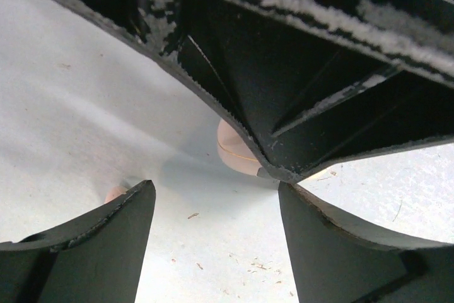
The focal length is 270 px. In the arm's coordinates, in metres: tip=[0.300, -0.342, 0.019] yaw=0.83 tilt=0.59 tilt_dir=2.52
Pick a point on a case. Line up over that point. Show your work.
Case: at (233, 149)
Spot straight below the gripper: (217, 181)
Offset right in the image ≈ 0.009 m
Offset up in the image ≈ 0.021 m
Image right, in the arm's axes = (cos(yaw), sin(yaw)) = (cos(0.83), sin(0.83)) = (0.675, 0.738)
Image up, in the arm's axes = (-sin(yaw), cos(yaw)) = (-0.738, 0.675)
Move = offset right × image right + offset up × image up = 0.009 × (0.675, 0.738) + 0.021 × (-0.738, 0.675) = (-0.009, 0.021) m
Goal = tip + move = (0.300, -0.342) + (-0.009, 0.021) = (0.291, -0.321) m
Distance to move = √((-0.009)² + 0.021²) = 0.023 m
Lined up already (within 0.02 m)? 0.023 ≥ 0.02, so no
